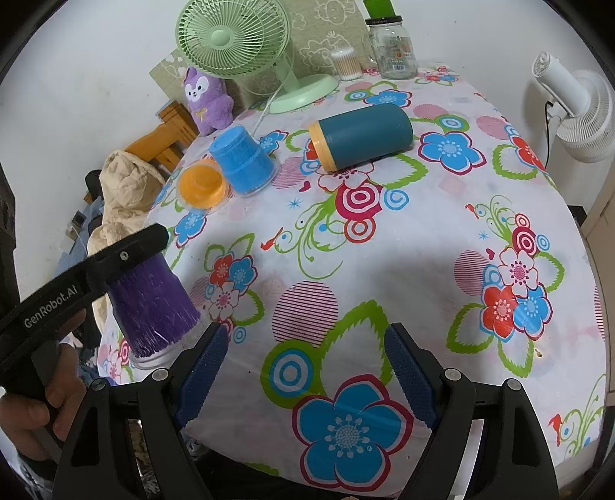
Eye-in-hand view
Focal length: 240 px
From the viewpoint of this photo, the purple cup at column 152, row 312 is 13 cm away.
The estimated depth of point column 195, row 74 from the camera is 42 cm.
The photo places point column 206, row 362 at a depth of 9 cm.
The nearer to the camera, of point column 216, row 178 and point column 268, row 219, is point column 268, row 219.
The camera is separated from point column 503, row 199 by 16 cm.
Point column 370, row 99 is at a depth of 32 cm.
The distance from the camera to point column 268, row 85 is 50 cm.
